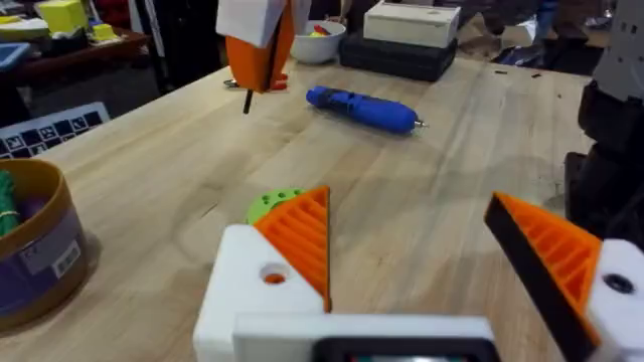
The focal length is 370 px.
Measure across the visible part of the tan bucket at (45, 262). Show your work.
Actual size ≈ 14.3 cm
Edges: (44, 161), (44, 315)
Size in pixels = 315 - 161 = 154 px
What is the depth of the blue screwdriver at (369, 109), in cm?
65.3
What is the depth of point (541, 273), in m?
0.15
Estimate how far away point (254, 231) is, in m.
0.15
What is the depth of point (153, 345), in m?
0.31
